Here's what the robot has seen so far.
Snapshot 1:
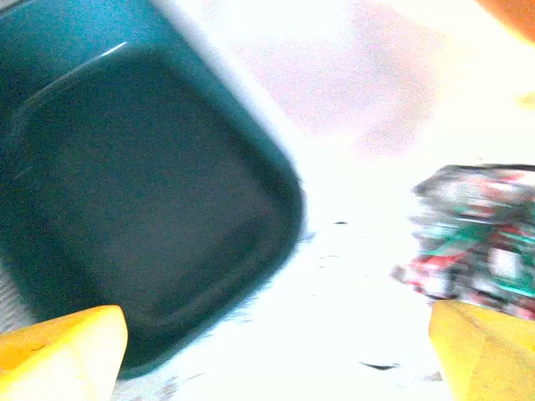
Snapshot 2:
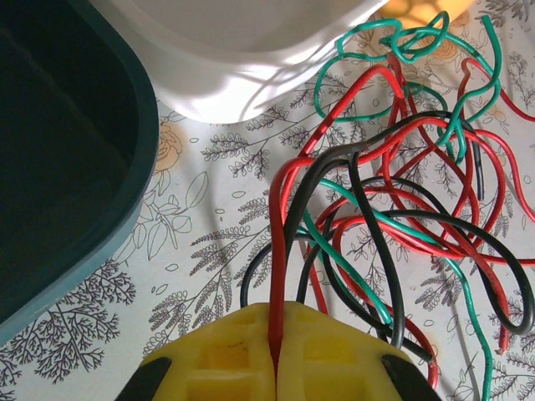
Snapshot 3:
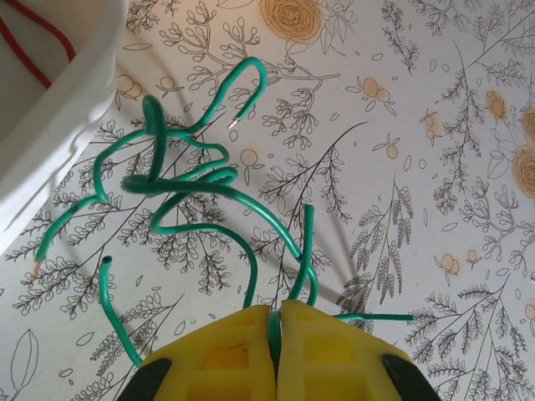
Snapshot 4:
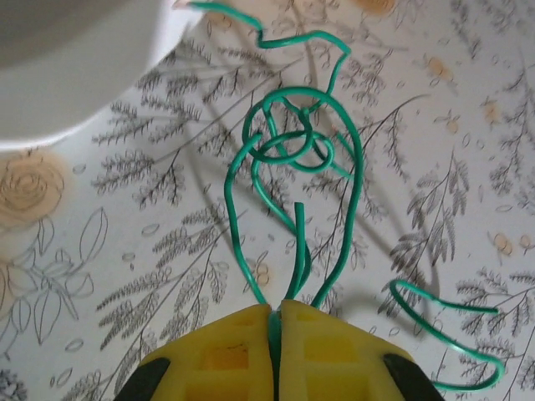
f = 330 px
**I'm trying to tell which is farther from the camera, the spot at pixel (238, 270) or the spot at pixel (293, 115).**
spot at pixel (293, 115)

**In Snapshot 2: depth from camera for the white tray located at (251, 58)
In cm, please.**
11.3

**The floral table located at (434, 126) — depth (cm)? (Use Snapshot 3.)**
21.1

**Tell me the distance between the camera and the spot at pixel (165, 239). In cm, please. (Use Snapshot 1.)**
23.8

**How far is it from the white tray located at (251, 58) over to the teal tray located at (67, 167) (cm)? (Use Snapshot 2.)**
9.7

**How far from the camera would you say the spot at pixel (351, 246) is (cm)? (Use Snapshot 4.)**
15.7

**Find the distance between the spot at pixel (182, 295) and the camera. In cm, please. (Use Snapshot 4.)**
12.9

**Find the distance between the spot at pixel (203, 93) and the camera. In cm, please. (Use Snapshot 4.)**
15.3

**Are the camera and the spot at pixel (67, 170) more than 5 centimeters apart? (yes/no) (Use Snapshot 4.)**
Yes

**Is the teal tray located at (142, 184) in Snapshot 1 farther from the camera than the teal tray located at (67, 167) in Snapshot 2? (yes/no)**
Yes

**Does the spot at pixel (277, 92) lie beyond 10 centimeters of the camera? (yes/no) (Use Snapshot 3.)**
Yes

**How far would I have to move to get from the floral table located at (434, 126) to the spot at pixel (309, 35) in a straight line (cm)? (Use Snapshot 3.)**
10.0

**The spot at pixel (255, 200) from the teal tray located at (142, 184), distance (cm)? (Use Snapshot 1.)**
8.6

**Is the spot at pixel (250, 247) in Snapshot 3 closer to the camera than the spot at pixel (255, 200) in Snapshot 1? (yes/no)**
Yes

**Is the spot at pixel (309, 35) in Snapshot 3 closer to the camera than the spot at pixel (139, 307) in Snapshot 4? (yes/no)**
No

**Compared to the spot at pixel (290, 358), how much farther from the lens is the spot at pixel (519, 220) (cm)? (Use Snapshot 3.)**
15.3

